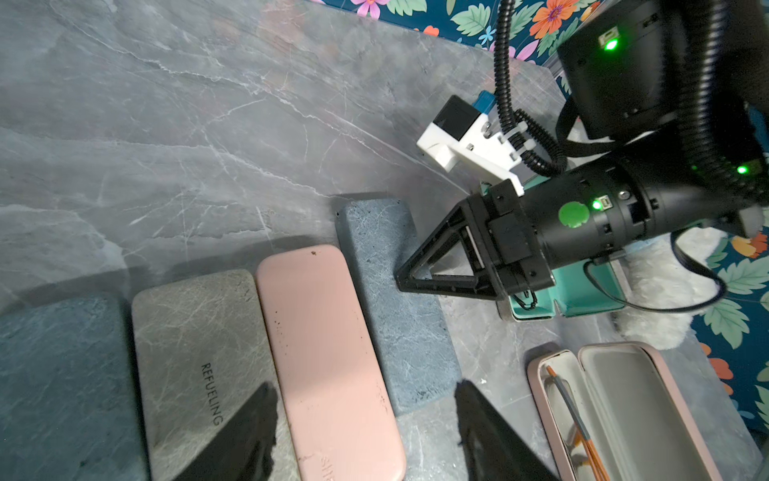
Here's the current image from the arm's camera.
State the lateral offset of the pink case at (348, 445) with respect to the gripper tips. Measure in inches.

0.7 inches to the left

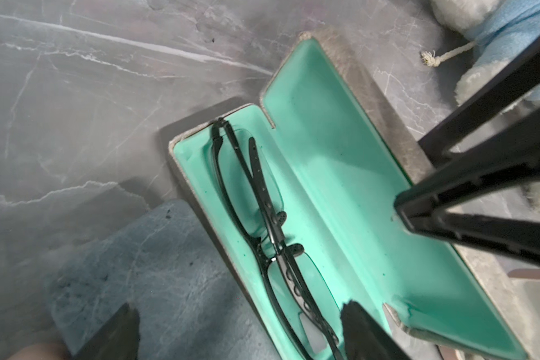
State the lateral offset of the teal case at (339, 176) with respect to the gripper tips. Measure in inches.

2.0 inches to the right

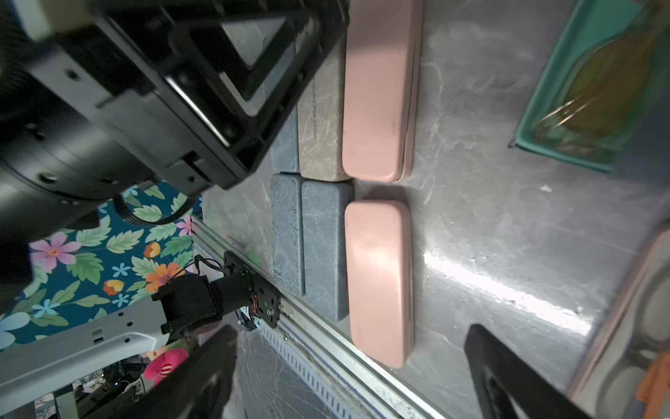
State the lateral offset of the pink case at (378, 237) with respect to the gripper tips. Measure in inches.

1.3 inches to the right

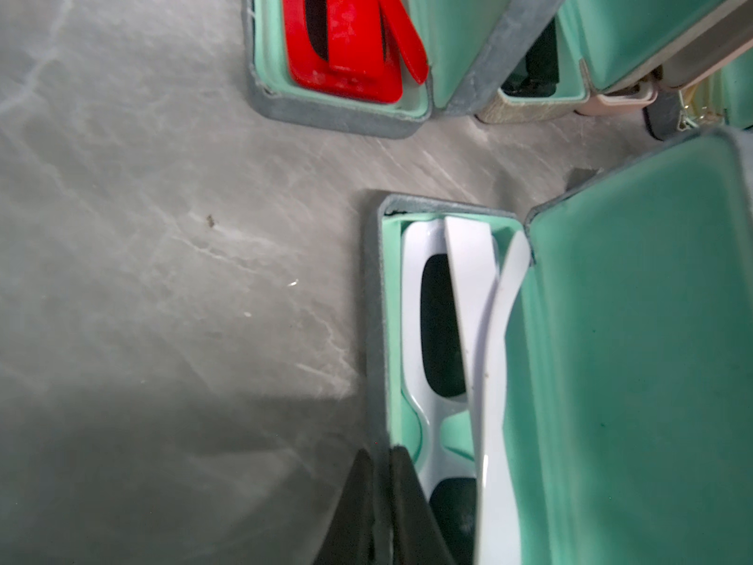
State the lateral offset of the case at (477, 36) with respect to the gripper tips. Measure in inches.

1.0 inches to the right

